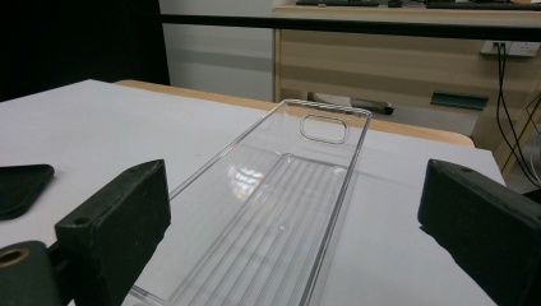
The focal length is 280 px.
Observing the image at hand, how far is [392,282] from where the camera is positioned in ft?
0.65

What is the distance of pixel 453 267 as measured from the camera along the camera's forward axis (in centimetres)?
20.9

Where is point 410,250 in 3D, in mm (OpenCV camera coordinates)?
(114, 78, 223)

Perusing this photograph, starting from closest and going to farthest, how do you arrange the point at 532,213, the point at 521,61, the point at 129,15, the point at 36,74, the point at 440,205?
the point at 532,213
the point at 440,205
the point at 521,61
the point at 36,74
the point at 129,15

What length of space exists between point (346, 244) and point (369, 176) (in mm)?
110

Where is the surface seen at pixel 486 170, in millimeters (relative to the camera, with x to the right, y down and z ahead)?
(258, 20, 325)

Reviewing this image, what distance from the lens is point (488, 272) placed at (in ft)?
0.23

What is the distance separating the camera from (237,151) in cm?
23.7

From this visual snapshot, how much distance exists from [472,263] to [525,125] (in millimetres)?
1541

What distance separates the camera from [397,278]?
201 millimetres

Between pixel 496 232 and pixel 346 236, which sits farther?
pixel 346 236

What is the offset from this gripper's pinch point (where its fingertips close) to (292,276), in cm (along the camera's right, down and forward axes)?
(0.8, 8.2, 9.0)

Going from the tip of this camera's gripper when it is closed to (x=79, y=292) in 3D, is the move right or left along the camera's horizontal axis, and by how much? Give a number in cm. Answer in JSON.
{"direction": "left", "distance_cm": 5.0}

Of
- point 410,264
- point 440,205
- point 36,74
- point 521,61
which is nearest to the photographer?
point 440,205

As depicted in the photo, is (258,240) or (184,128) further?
(184,128)

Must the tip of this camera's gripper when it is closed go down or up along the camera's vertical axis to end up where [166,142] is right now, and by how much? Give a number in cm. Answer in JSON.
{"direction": "up", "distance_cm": 2.4}

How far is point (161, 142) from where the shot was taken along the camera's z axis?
0.39m

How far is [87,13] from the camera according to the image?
1338 millimetres

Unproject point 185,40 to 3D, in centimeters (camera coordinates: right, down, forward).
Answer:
(-51.3, -69.9, 169.6)

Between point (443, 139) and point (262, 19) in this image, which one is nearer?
point (443, 139)

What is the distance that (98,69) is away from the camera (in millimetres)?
1452

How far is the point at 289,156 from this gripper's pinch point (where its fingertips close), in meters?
0.24

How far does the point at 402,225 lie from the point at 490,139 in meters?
1.60

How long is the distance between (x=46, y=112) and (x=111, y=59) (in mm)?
1200

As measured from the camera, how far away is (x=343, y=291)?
192mm

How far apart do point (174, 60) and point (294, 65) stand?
0.81 meters

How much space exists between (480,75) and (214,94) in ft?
3.88
